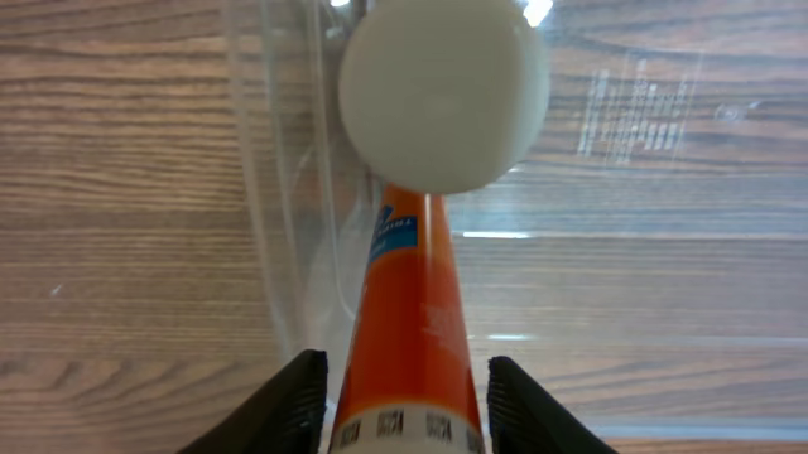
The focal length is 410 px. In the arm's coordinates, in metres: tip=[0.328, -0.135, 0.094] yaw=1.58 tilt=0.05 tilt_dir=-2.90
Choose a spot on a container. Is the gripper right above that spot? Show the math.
Container: pixel (633, 240)
Going straight down, the gripper lands at: (407, 214)
Gap right in the picture: about 0.106 m
Gap up in the picture: about -0.011 m
Picture right, in the arm's axes = (cos(yaw), sin(yaw)) = (cos(1.58), sin(1.58)) = (-0.009, 1.000)
Picture up, in the arm's axes = (-sin(yaw), cos(yaw)) = (-1.000, -0.009)
Move = gap right * picture right + gap up * picture up = 0.106 * (-0.009, 1.000) + (-0.011) * (-1.000, -0.009) = (0.010, 0.106) m
New position = tip + move = (0.328, -0.135) + (0.010, 0.106) = (0.338, -0.029) m
Length of the move = sqrt(0.010^2 + 0.106^2) = 0.106 m
Lined up (within 0.02 m)? 0.106 >= 0.02, so no
